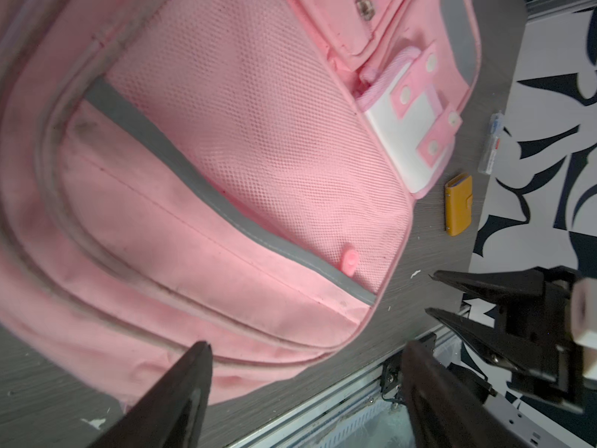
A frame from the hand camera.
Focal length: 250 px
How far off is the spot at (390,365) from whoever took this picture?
The spot at (390,365) sits about 50.4 centimeters away.
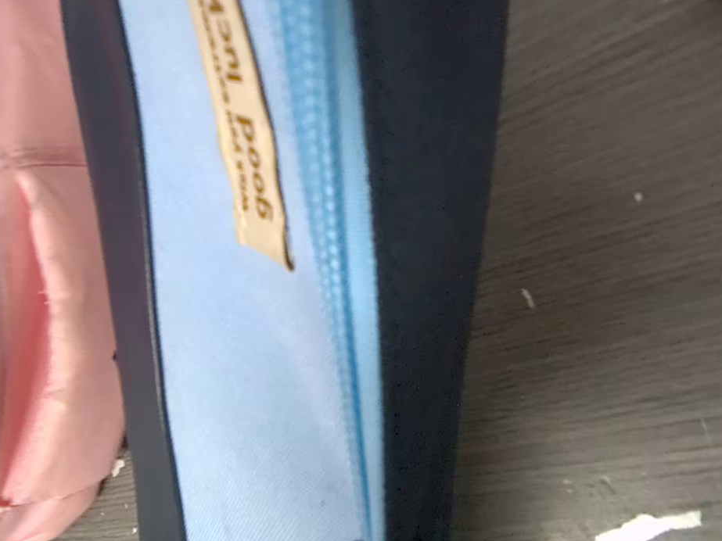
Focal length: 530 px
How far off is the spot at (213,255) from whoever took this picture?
The spot at (213,255) sits about 10.9 centimeters away.
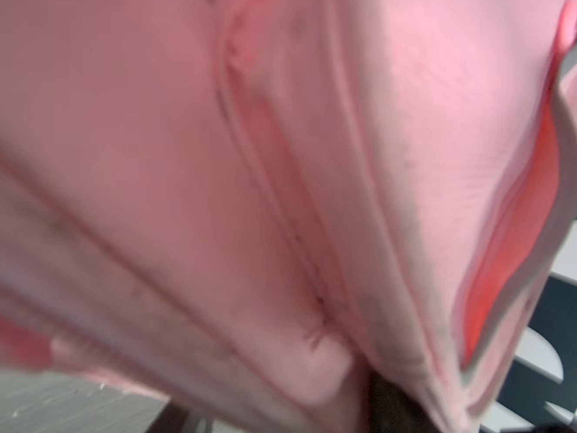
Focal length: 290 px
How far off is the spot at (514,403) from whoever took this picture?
The spot at (514,403) sits about 56.6 centimeters away.
